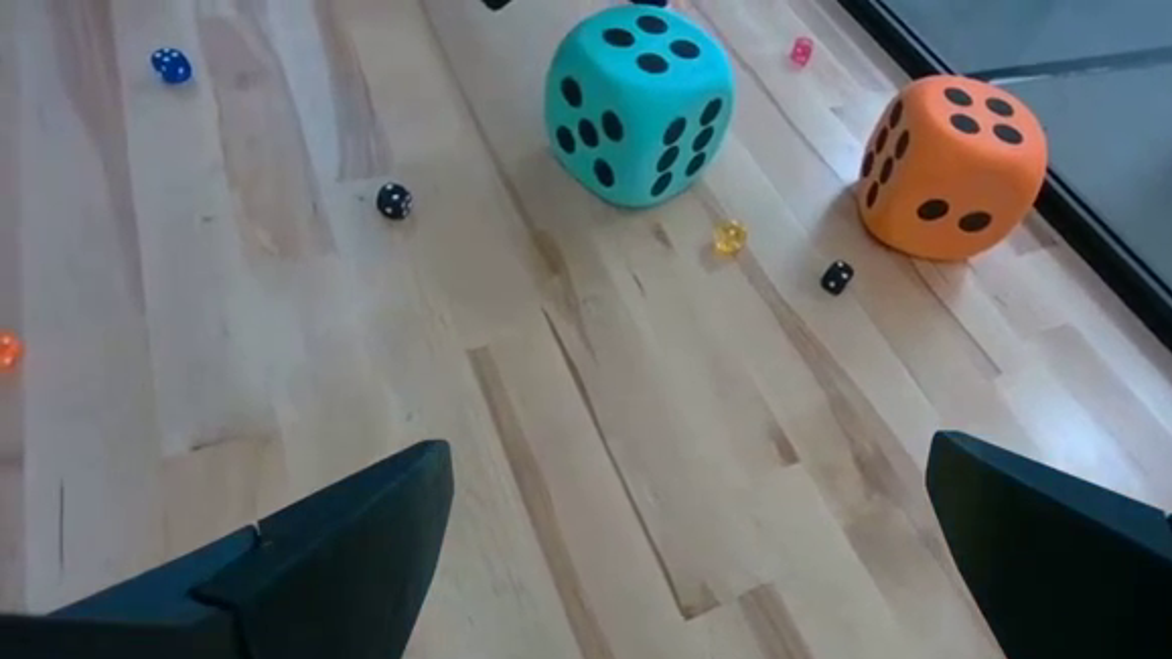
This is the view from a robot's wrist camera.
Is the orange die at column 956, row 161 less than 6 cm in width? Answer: no
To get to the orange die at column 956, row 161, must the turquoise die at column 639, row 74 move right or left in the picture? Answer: right
